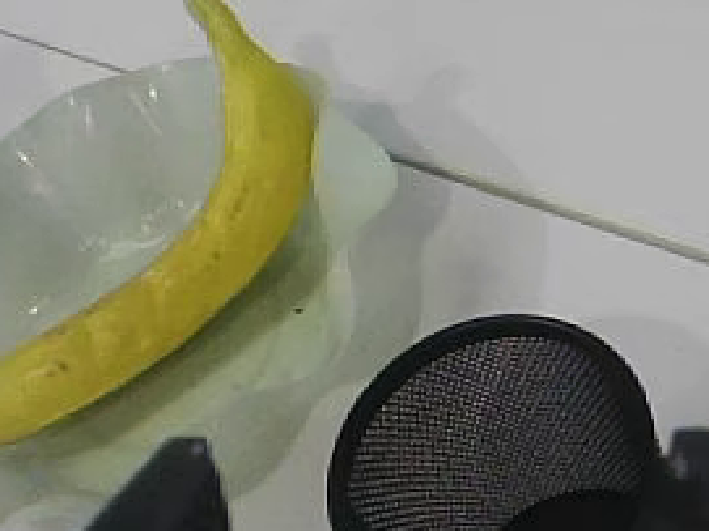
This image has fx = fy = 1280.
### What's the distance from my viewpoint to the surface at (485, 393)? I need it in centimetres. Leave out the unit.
36.0

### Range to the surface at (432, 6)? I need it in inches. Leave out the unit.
23.5

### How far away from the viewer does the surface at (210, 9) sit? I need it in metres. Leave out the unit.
0.506

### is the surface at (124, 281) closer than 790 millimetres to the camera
Yes

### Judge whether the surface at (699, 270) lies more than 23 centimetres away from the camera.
Yes

